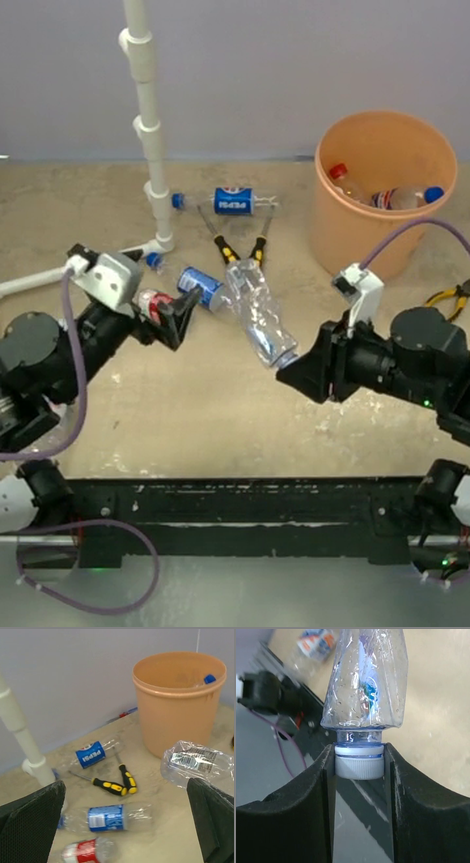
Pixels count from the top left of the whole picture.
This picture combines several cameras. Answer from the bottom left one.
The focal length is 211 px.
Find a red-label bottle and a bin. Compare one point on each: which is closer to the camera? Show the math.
Red-label bottle: pixel (85, 851), depth ≈ 39.5 cm
Bin: pixel (180, 721), depth ≈ 51.4 cm
Depths: 39.5 < 51.4
Answer: red-label bottle
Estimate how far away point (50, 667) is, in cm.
59.8
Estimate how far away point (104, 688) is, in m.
0.737
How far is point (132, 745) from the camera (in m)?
0.698
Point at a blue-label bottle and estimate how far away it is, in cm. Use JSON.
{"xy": [104, 818], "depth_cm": 45.2}
